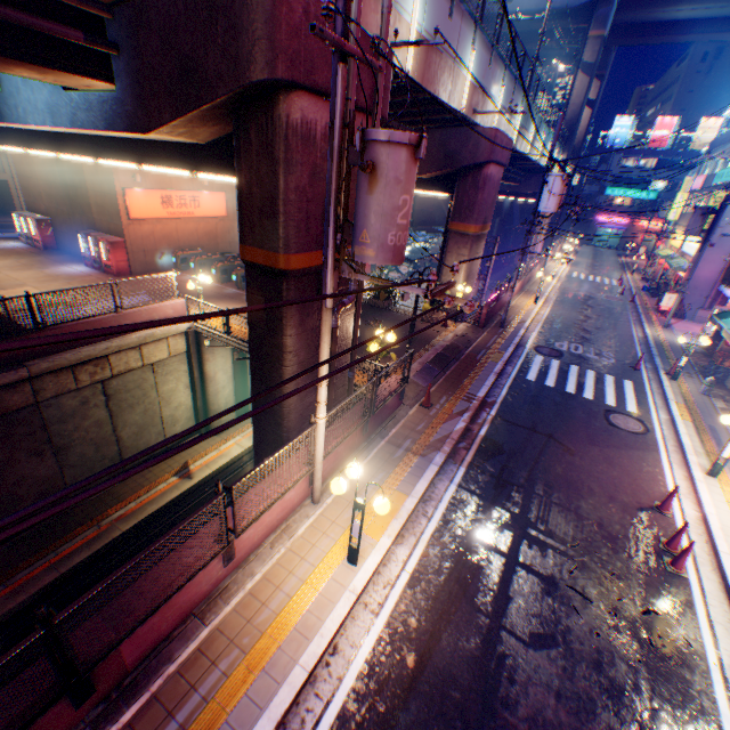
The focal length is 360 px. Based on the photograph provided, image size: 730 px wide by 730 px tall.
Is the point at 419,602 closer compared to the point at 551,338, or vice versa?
the point at 419,602

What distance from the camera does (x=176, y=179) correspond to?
22016 mm

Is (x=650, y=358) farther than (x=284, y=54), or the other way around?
(x=650, y=358)

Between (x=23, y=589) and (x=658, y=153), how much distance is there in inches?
3439

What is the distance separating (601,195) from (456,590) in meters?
79.5

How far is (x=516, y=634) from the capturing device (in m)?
6.44

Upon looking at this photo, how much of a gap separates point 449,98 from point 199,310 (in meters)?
13.9

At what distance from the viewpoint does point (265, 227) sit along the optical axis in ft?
24.6

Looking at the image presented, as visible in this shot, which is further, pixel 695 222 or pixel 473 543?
pixel 695 222

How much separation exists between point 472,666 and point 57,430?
15.0 metres

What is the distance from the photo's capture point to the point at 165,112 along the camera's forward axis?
7070 mm

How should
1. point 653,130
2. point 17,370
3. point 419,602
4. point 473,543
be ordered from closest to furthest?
point 419,602
point 473,543
point 17,370
point 653,130

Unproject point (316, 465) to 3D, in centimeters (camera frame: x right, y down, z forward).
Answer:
(-103, 214, 774)

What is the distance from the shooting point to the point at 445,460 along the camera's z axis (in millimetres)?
10336

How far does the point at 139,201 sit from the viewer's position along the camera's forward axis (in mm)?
20484

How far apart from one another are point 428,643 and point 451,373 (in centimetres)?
999

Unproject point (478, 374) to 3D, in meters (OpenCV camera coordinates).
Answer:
(4.65, 0.40, 14.96)

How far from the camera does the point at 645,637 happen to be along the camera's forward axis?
6621 millimetres

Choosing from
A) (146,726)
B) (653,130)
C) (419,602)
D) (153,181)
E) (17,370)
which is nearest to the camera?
(146,726)

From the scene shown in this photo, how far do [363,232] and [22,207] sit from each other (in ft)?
152

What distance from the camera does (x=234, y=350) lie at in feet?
61.5

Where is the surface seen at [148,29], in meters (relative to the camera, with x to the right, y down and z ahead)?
(-3.90, -6.07, 6.59)

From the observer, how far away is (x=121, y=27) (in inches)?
272
